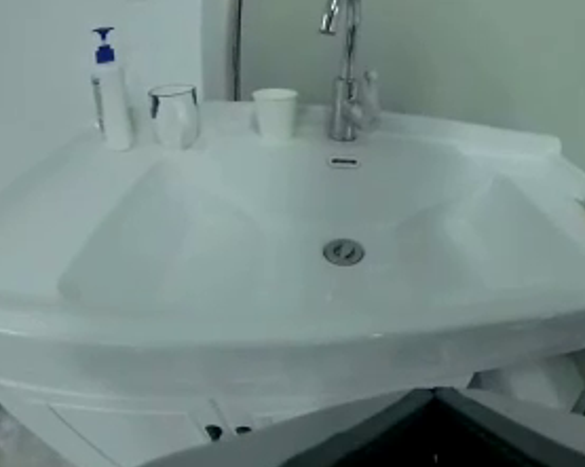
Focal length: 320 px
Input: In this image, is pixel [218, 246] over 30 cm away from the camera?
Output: Yes.
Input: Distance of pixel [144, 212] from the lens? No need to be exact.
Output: 48 cm.
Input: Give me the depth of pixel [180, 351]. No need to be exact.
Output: 23 cm.
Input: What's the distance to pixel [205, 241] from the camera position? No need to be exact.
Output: 54 cm.
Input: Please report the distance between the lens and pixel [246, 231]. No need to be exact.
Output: 57 cm.
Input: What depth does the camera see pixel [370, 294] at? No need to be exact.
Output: 46 cm.
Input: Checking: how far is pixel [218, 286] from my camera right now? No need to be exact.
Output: 48 cm.
